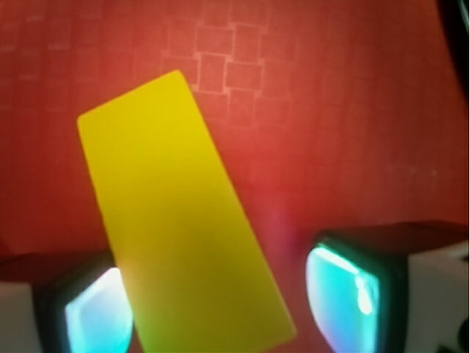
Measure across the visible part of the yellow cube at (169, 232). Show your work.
Real size ≈ 3.9 cm
Opposite edges: (114, 257), (239, 202)
Size in the image = √((239 − 114)² + (257 − 202)²) = 137 px
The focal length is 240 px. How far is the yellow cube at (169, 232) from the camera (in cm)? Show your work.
Distance from the camera = focal length × real size ÷ size in the image = 240 × 3.9 ÷ 137 = 6.8 cm
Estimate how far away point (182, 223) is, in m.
0.068
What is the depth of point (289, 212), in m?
0.079
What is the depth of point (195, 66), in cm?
7.2
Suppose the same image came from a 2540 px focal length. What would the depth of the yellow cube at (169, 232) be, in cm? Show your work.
Distance from the camera = focal length × real size ÷ size in the image = 2540 × 3.9 ÷ 137 = 72.3 cm
